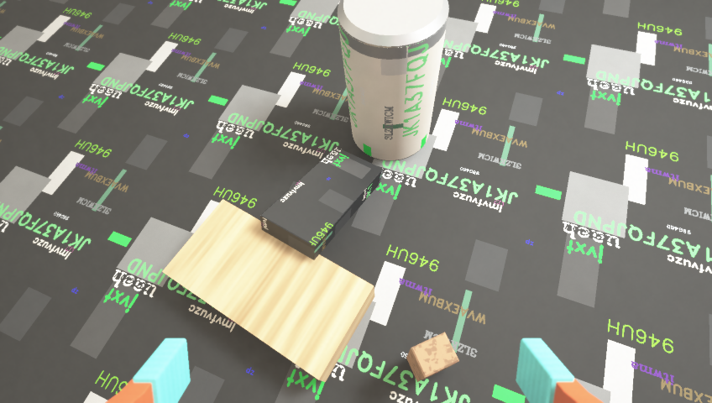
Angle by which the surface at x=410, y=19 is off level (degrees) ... 0
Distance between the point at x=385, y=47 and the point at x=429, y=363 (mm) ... 171
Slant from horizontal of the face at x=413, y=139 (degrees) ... 90
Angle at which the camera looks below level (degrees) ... 62
